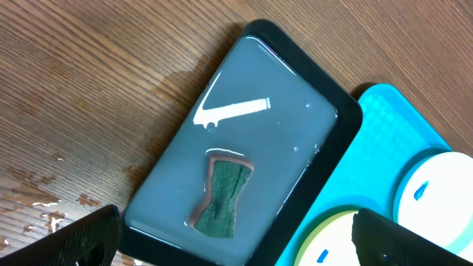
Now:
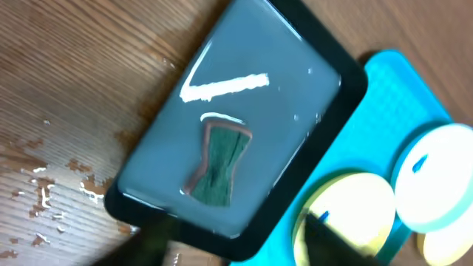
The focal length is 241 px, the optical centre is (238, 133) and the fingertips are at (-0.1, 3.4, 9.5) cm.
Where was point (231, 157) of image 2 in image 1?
[234, 189]
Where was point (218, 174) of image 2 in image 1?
[221, 206]
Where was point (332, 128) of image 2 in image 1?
[330, 159]
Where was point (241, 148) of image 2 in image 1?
[243, 181]
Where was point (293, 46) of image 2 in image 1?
[290, 82]
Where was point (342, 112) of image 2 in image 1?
[340, 142]
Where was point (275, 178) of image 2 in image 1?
[277, 208]
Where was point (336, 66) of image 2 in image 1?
[332, 99]
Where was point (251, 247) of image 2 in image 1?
out of view
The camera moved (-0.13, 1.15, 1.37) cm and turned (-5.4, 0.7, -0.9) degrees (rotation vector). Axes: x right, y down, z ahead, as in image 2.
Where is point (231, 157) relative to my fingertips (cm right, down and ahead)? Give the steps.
In image 1: (234, 189)
Lens distortion: small
With the camera's turn undone = (234, 189) rotated by (5.4, -0.7, 0.9) degrees = (230, 165)
Disparity in y = 165 - 157 = 8 px, too small to triangulate
Depth: about 26.3 cm
Right of the camera = (x - centre x) * depth / focal length = (231 - 238) * 26.3 / 241 = -0.8 cm
Down from the camera = (y - centre y) * depth / focal length = (157 - 133) * 26.3 / 241 = 2.6 cm
Offset = (right, down, depth) - fingertips = (-0.8, 2.6, 26.3) - (-0.1, 3.4, 9.5) = (-0.7, -0.8, 16.8) cm
Would closing now pinch that exact spot? no
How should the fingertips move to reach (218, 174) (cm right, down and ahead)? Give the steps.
In image 1: (221, 206)
Lens distortion: small
With the camera's turn undone = (221, 206) rotated by (5.4, -0.7, 0.9) degrees = (218, 182)
Disparity in y = 182 - 174 = 8 px, too small to triangulate
Depth: about 26.2 cm
Right of the camera = (x - centre x) * depth / focal length = (218 - 238) * 26.2 / 241 = -2.2 cm
Down from the camera = (y - centre y) * depth / focal length = (174 - 133) * 26.2 / 241 = 4.5 cm
Offset = (right, down, depth) - fingertips = (-2.2, 4.5, 26.2) - (-0.1, 3.4, 9.5) = (-2.1, 1.1, 16.7) cm
Would closing now pinch that exact spot? no
